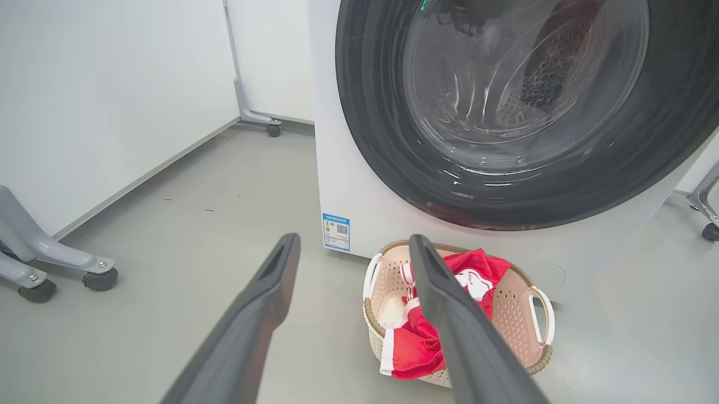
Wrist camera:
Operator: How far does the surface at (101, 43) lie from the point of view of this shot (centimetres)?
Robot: 62.6 centimetres
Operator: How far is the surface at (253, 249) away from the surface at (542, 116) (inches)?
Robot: 26.6 inches
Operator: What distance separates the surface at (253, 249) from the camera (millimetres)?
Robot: 711 millimetres
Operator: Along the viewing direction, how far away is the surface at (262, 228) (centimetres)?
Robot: 77.9 centimetres
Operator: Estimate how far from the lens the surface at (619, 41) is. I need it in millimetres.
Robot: 321 millimetres
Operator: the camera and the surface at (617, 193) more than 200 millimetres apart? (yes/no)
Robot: yes
